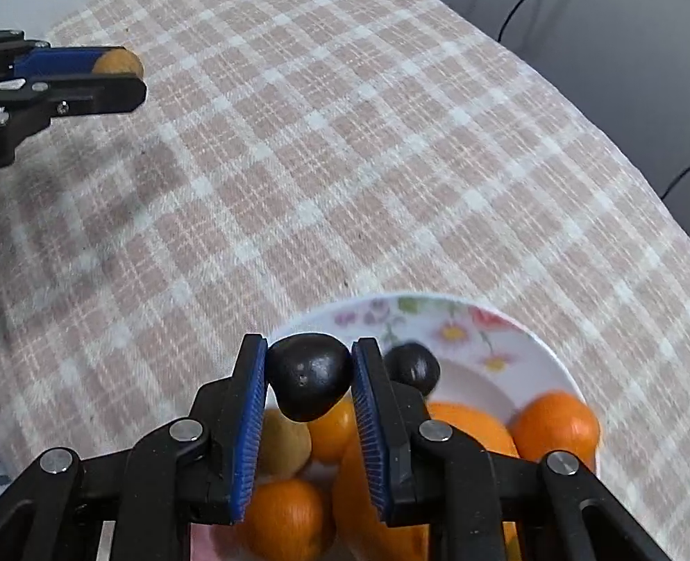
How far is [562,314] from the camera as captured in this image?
21.2cm

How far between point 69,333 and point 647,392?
1.067 ft

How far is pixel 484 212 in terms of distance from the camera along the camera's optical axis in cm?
22.6

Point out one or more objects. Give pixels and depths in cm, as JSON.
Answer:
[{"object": "brown fruit", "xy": [118, 62], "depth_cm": 15.1}, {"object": "flowered plate", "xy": [510, 350], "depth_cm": 17.7}, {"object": "kiwi-like fruit", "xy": [284, 444], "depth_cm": 14.8}]

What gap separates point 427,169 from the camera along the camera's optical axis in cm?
23.5

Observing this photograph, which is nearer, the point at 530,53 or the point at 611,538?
the point at 611,538

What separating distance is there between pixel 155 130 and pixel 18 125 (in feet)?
0.445

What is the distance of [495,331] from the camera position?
177mm

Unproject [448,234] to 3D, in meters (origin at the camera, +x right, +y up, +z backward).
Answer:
(0.055, 0.024, -0.223)

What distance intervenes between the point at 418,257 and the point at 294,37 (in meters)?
0.181

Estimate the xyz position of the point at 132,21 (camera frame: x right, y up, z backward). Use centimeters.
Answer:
(-17.3, 21.3, -27.5)

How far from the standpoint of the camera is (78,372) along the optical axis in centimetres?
18.9

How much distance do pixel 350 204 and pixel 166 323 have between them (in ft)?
0.375

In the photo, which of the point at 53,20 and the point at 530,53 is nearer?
the point at 53,20

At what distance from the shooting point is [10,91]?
0.111 meters

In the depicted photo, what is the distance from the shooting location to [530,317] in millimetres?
211

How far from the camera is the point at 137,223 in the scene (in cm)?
21.7
